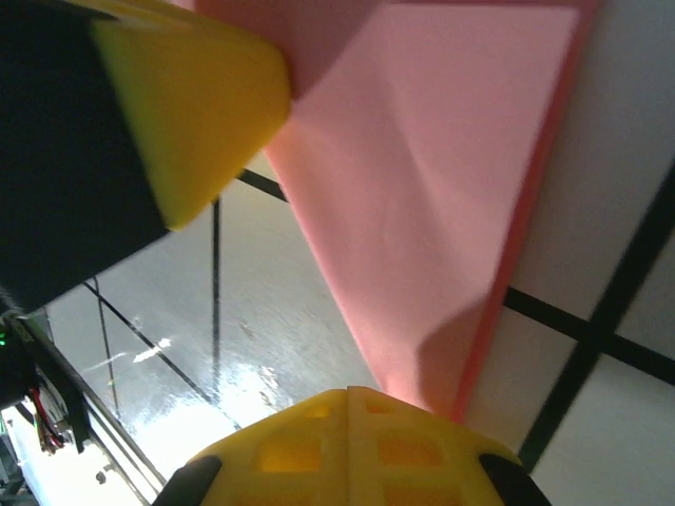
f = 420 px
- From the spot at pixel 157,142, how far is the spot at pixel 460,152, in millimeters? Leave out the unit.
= 51
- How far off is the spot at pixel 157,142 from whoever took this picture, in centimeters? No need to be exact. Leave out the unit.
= 7
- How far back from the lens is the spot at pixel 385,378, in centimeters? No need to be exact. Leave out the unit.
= 10
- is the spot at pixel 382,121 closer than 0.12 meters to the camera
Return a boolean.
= True
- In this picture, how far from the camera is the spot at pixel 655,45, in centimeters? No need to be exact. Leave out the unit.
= 5
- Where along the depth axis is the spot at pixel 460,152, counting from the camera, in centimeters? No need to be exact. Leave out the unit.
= 7
